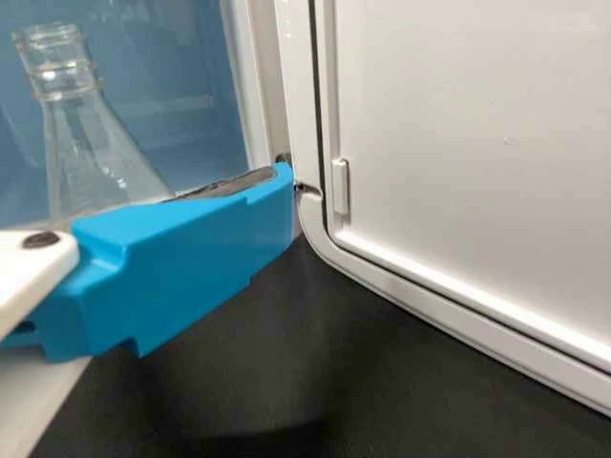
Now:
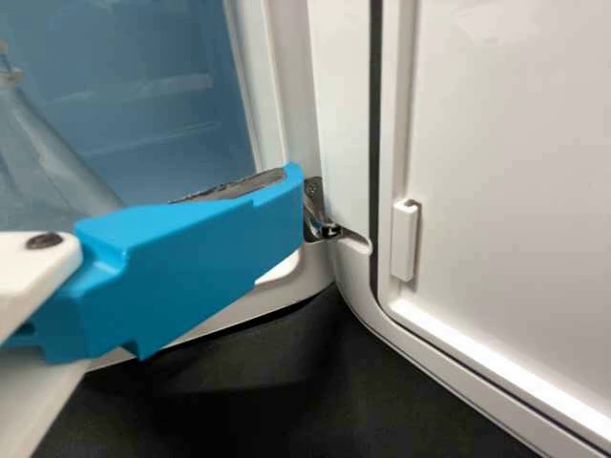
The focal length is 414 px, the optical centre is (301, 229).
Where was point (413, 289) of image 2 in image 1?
[349, 222]
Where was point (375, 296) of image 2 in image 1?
[326, 231]
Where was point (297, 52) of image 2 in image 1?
[272, 70]
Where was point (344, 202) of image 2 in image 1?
[304, 166]
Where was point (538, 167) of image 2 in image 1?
[399, 128]
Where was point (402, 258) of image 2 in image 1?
[339, 197]
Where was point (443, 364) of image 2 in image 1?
[368, 269]
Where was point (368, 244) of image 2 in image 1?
[320, 194]
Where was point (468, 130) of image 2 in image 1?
[366, 111]
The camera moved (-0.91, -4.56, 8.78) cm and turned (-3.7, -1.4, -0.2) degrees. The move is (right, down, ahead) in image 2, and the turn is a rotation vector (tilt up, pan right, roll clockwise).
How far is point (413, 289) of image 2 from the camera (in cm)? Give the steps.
Match in image 1: (349, 222)
Lens distortion: small
Without the rotation = (349, 222) rotated by (3.7, 1.4, 0.2) degrees = (360, 195)
Shift in y = 195 - 289 = -94 px
Pixels from centre = 195 - 229 = -34 px
Depth = (focal length × move down - pixels from centre × move ahead) / shift = (414 × (-4.56) - (-34) × 8.78) / (-94) = (-1887.84 - (-298.52)) / (-94) = -1589.32 / (-94) = 16.9 cm
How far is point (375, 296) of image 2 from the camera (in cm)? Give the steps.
Match in image 1: (326, 231)
Lens distortion: small
Without the rotation = (326, 231) rotated by (3.7, 1.4, 0.2) degrees = (336, 204)
Shift in y = 204 - 296 = -92 px
Pixels from centre = 204 - 229 = -25 px
Depth = (focal length × move down - pixels from centre × move ahead) / shift = (414 × (-4.56) - (-25) × 8.78) / (-92) = (-1887.84 - (-219.5)) / (-92) = -1668.34 / (-92) = 18.1 cm
